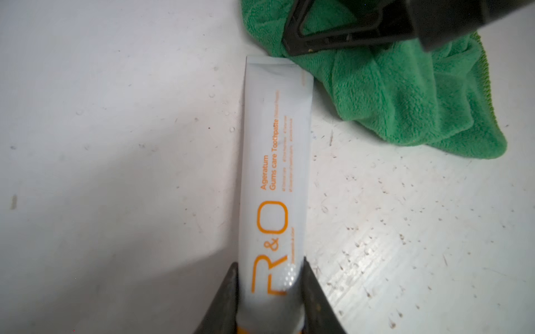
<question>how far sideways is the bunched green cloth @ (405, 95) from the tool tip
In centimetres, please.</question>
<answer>right 8.1 centimetres</answer>
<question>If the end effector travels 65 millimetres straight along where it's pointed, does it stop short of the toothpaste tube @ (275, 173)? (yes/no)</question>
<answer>no</answer>
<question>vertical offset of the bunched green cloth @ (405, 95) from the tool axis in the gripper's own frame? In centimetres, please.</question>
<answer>up 7.2 centimetres</answer>
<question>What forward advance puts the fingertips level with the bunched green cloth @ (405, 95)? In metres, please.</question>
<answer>approx. 0.052 metres</answer>
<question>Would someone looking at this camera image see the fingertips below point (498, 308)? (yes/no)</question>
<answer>no</answer>
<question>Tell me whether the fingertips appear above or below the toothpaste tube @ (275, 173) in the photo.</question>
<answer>below</answer>
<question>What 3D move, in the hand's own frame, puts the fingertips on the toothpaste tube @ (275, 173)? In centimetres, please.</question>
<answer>right 0.5 centimetres, up 3.7 centimetres, forward 2.8 centimetres</answer>
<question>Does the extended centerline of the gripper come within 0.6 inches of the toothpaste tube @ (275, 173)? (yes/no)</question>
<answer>no</answer>
